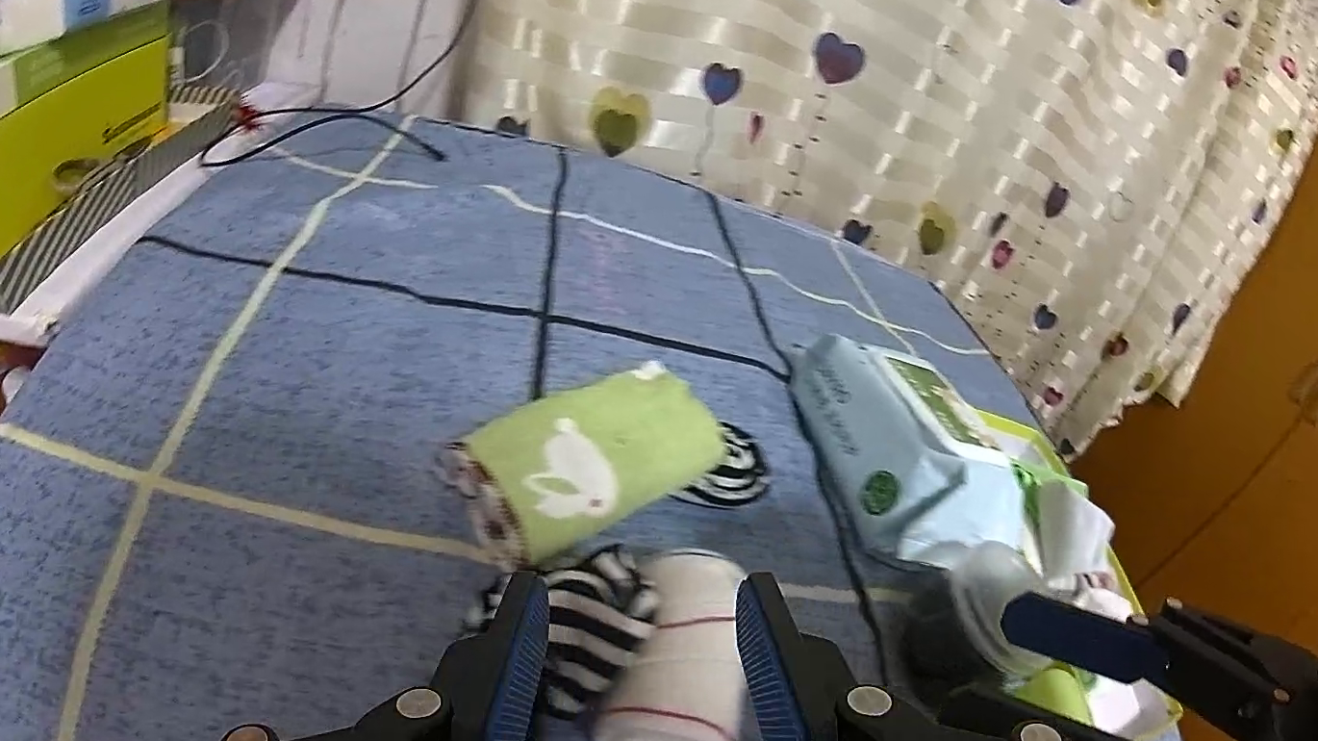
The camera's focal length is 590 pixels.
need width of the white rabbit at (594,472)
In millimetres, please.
31 millimetres
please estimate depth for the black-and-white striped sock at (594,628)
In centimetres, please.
16.7 centimetres
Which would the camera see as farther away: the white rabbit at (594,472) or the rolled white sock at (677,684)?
The white rabbit
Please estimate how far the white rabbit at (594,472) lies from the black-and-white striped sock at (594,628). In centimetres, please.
7.5 centimetres
